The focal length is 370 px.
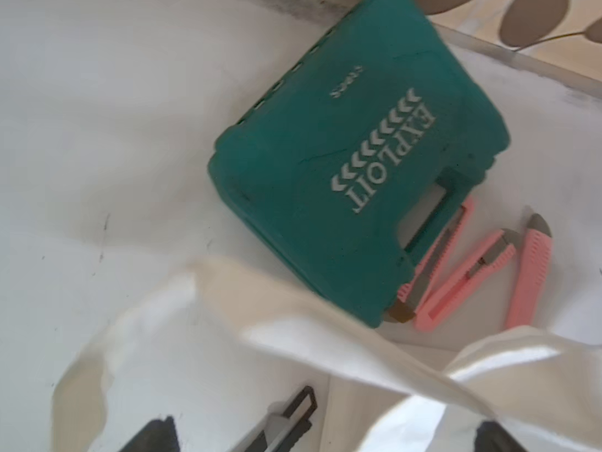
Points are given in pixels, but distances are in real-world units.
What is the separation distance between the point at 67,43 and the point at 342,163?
0.794ft

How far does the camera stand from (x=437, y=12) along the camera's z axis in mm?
405

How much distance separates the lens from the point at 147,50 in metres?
0.329

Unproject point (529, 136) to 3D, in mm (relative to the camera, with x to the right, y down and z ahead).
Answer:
(275, -100, 424)

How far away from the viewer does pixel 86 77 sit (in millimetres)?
316

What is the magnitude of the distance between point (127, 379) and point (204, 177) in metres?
0.167

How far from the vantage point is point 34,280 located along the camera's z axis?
0.968 ft

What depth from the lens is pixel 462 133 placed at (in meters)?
0.337

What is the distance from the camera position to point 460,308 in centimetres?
38.3

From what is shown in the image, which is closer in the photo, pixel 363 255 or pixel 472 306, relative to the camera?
pixel 363 255

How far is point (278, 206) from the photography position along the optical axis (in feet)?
0.953

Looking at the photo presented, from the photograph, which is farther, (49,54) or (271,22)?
(271,22)

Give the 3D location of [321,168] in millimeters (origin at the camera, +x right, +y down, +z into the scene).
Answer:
(18, -44, 301)

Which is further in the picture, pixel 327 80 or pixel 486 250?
pixel 486 250

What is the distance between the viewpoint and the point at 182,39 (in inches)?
13.26

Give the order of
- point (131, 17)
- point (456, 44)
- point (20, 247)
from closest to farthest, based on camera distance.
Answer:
point (20, 247)
point (131, 17)
point (456, 44)

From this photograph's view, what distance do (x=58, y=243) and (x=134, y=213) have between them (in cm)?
5.9

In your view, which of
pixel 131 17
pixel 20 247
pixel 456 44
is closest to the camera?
pixel 20 247

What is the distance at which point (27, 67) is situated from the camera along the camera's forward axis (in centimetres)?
30.6

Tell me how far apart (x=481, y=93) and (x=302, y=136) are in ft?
0.611

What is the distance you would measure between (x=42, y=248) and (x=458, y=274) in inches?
14.70

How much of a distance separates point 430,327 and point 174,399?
0.806 feet

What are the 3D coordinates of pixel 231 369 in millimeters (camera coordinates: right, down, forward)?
(-59, 117, 324)
